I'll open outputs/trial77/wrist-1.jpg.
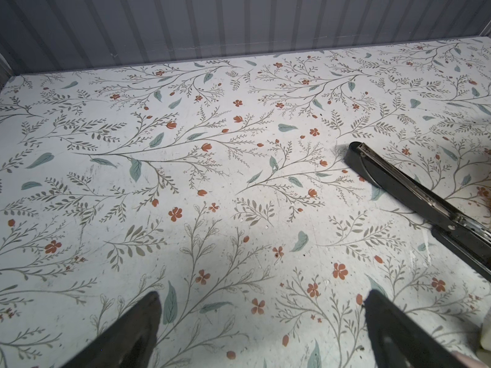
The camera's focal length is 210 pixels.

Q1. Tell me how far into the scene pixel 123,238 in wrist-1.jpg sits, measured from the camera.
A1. Roughly 9.6 in.

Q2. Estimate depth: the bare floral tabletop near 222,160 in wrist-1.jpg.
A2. The camera is 11.8 in from the bare floral tabletop near 222,160 in wrist-1.jpg.

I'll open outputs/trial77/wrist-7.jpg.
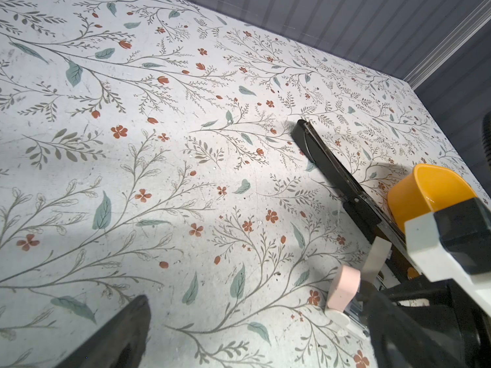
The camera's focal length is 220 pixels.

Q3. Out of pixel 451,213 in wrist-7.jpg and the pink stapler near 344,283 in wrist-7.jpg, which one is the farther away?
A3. The pink stapler near 344,283 in wrist-7.jpg, by depth.

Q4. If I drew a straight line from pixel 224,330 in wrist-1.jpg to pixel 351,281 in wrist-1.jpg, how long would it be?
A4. That's roughly 5.3 in.

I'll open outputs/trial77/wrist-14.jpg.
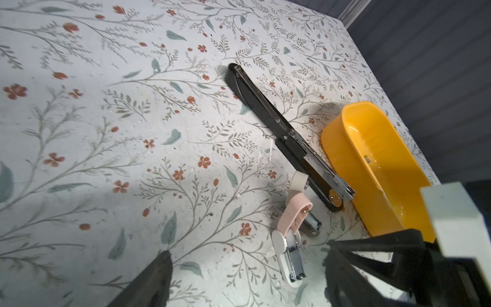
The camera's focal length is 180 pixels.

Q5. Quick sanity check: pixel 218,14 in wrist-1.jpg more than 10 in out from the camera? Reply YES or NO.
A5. YES

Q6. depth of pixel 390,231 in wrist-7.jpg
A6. About 11.6 in from the camera.

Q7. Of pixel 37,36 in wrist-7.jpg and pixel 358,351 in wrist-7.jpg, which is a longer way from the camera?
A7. Pixel 37,36 in wrist-7.jpg is farther.

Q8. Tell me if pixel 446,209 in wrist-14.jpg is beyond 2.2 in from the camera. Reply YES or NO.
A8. YES

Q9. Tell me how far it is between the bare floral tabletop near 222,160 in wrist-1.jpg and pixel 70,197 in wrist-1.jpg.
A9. Around 7.5 in, point to point.

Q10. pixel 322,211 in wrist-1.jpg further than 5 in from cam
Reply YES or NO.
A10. YES

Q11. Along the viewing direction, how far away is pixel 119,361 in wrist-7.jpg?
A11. Somewhere near 3.2 in.

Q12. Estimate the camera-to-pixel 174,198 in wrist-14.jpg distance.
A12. 8.4 in from the camera.

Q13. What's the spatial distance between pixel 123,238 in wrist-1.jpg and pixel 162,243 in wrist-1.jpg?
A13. Roughly 1.7 in in a straight line.

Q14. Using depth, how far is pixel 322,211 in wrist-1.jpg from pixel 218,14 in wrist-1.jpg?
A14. About 16.7 in.

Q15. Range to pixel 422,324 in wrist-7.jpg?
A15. Close to 6.5 in.

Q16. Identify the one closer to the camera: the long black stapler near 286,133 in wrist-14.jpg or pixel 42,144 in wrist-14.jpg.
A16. That would be pixel 42,144 in wrist-14.jpg.

